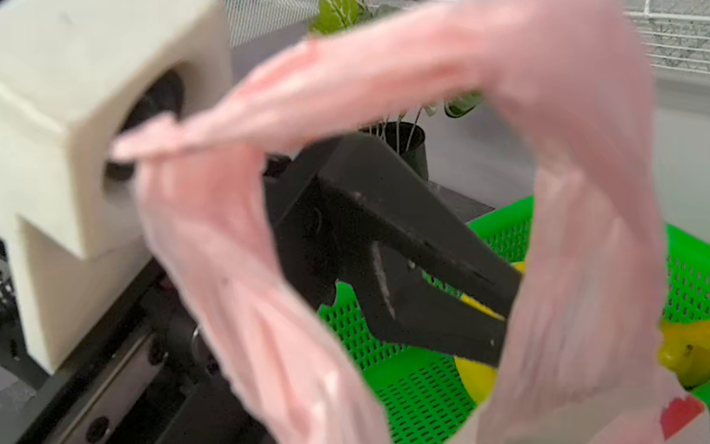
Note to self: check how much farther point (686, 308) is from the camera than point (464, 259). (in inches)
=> Depth difference is 15.2 inches.
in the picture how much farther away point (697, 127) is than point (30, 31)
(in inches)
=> 19.6 inches.
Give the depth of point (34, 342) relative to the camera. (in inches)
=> Depth: 4.3 inches.
